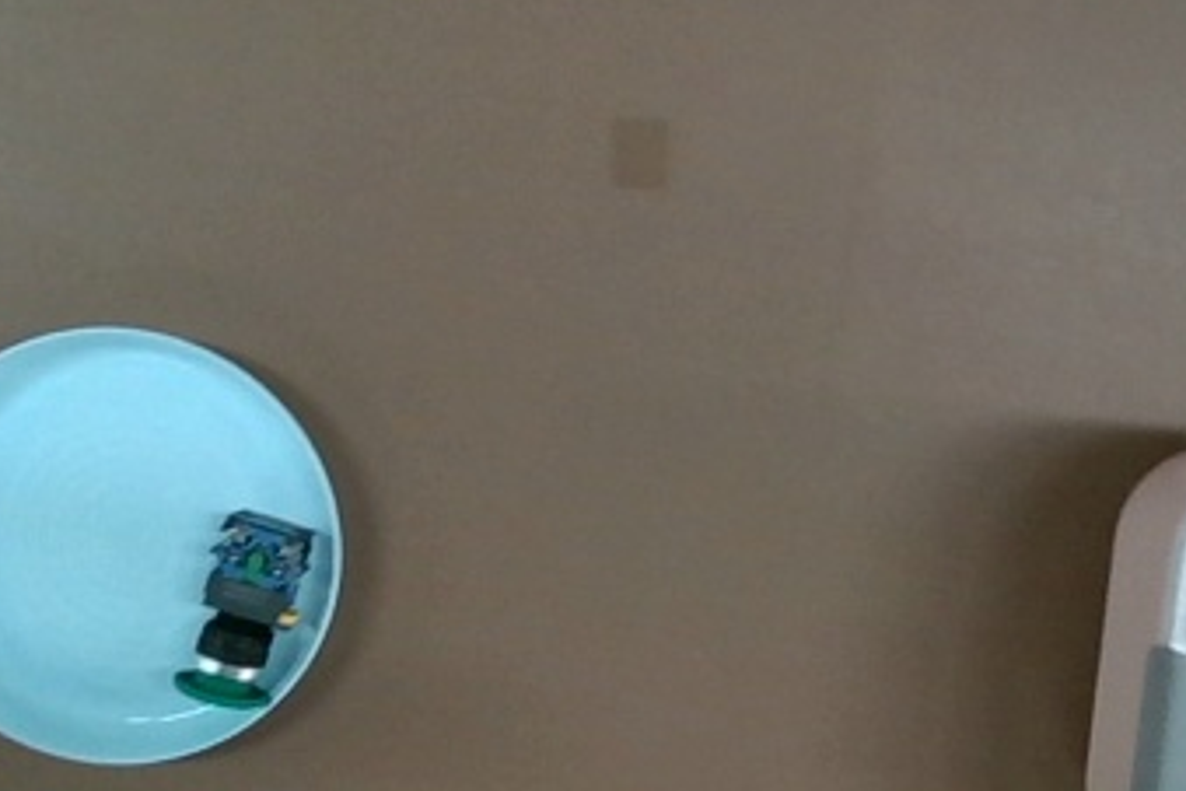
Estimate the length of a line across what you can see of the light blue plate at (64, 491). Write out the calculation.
True span ≈ 18.3 cm
Edge pixels: (111, 330), (111, 761)
Span in the image = 761 - 330 = 431 px
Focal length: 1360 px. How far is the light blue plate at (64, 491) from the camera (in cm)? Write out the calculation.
Distance from the camera = focal length × true span / span in the image = 1360 × 18.3 / 431 = 57.7 cm
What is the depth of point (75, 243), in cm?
56.4
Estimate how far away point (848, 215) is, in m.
0.588
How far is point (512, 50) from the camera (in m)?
0.568
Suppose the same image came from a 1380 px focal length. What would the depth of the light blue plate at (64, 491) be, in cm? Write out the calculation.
Distance from the camera = focal length × true span / span in the image = 1380 × 18.3 / 431 = 58.6 cm
